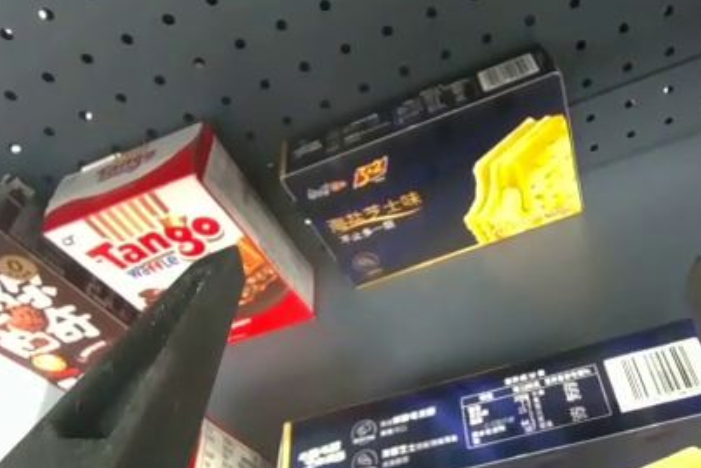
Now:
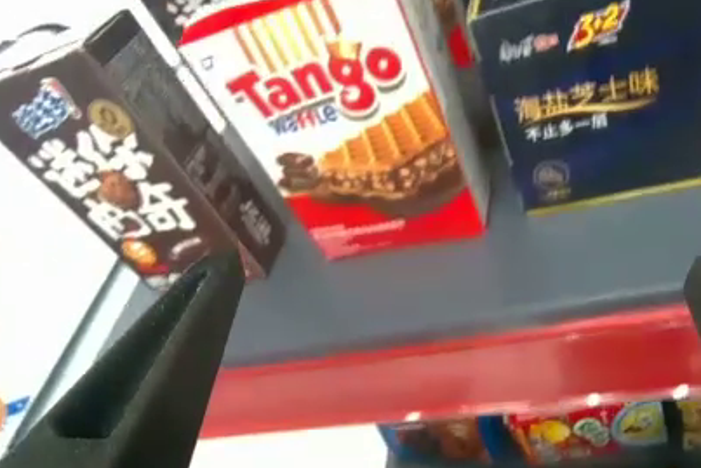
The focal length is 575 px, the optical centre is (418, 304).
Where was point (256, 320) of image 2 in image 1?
out of view
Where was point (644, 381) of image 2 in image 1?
out of view
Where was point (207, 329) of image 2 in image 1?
on the gripper
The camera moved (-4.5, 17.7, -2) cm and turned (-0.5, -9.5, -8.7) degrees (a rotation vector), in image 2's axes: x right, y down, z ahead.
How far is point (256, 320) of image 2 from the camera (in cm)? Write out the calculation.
Match in image 1: out of view, so can't triangulate
Depth by eye ≈ 32.5 cm
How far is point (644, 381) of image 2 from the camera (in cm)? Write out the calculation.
Match in image 1: out of view, so can't triangulate
Depth by eye ≈ 24.9 cm
